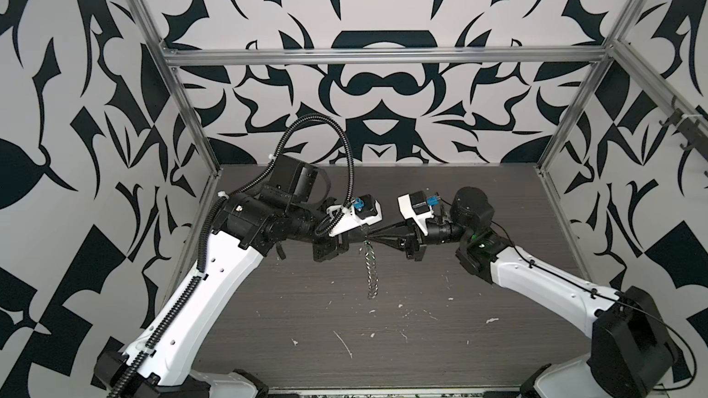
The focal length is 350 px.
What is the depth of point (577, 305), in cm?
47.8
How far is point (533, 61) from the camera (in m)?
0.983
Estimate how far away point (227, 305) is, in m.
0.457
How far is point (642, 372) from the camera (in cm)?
44.1
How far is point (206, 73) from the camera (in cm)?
101.1
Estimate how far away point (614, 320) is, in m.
0.439
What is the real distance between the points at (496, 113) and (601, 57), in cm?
29.9
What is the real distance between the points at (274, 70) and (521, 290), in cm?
84.5
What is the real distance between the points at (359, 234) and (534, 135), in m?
0.856
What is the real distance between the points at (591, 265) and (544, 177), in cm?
36.4
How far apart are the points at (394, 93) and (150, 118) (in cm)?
68.1
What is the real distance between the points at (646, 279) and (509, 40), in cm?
67.0
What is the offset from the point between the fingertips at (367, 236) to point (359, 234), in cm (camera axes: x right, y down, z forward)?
-1.5, -0.6, -2.8
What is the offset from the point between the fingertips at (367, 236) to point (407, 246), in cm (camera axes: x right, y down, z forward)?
7.5, 1.9, -0.5
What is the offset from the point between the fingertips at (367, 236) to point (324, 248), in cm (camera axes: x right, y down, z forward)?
-7.4, 1.3, -7.7
